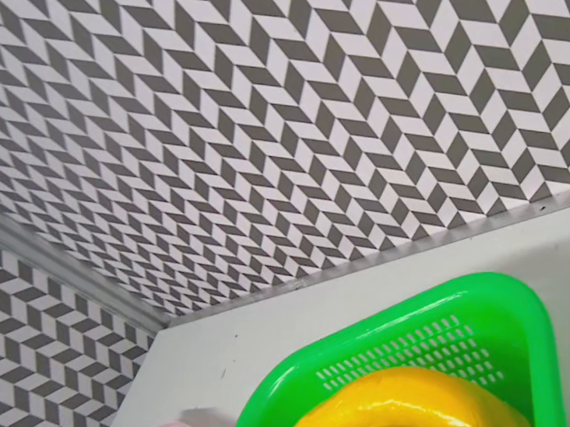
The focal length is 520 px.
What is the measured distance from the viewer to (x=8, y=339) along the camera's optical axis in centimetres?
85.2

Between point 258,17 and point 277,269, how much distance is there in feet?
1.103

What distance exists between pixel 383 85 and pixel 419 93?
3.1 centimetres

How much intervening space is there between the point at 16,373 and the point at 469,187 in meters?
0.687

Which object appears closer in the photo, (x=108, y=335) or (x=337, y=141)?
(x=337, y=141)

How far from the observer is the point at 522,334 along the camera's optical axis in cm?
28.5

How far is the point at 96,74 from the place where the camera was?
1.948ft

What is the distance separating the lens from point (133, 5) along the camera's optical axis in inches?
20.04

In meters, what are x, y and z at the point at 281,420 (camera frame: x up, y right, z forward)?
(-0.155, -0.003, 0.415)

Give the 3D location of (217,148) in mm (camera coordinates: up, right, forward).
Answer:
(59, -60, 599)

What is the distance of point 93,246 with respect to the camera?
0.859 meters

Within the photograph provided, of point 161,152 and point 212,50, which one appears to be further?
point 161,152

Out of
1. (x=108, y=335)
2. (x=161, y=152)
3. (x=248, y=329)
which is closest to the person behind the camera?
(x=161, y=152)

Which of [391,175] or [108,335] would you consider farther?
[108,335]

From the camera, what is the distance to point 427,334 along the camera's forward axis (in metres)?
0.345

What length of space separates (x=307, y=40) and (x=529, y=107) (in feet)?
0.613

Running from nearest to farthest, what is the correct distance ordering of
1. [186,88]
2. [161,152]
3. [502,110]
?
1. [502,110]
2. [186,88]
3. [161,152]

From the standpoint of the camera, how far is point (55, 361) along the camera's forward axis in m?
0.877

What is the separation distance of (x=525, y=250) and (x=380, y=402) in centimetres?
22.0

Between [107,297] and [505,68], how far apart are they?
0.733m

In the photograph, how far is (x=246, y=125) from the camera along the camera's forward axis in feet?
1.833

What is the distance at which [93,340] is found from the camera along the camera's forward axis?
3.007 feet

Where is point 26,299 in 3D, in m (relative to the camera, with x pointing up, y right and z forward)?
(-0.128, -0.354, 0.885)
